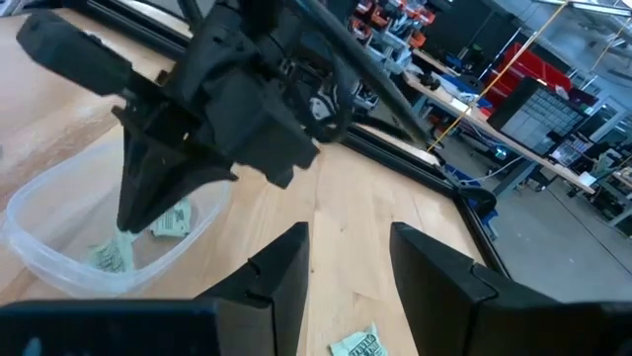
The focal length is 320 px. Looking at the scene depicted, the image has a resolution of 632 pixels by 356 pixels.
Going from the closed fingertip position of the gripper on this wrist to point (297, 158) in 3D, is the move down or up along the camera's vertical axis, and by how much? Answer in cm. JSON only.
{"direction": "up", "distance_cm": 3.1}

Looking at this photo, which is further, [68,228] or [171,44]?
[171,44]

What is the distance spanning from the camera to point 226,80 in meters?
0.170

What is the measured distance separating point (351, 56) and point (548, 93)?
2449 mm

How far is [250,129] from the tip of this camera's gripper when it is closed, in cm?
7.7

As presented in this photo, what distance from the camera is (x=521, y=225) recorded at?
3213mm

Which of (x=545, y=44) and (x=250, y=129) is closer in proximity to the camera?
(x=250, y=129)

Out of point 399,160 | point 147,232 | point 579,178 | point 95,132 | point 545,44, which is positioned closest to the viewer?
point 147,232

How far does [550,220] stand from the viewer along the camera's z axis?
3867 mm

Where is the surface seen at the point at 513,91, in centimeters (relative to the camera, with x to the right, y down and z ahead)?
(132.8, -59.9, 214.5)

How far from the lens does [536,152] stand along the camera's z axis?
2.278m

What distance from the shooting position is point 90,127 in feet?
1.007

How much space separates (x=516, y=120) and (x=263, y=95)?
7.950ft

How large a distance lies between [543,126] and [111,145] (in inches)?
100.88

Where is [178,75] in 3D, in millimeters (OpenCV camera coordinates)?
(-77, -58, 177)

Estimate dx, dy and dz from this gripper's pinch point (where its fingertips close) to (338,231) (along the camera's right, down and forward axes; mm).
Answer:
(14, 41, 264)

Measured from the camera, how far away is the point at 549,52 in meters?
4.310

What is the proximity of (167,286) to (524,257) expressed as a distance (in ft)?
10.227

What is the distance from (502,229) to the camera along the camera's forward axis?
289.8 centimetres

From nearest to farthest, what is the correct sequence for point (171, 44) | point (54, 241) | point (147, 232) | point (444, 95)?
point (54, 241), point (147, 232), point (171, 44), point (444, 95)

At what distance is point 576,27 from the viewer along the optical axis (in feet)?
13.936

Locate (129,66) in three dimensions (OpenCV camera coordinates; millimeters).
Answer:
(-90, -54, 152)

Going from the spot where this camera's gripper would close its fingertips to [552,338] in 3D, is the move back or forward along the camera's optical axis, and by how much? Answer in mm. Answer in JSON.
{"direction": "back", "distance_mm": 67}

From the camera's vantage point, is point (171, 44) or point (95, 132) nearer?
point (95, 132)

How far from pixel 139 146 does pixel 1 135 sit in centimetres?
15.8

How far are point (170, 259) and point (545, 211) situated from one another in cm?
493.0

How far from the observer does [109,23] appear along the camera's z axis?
467mm
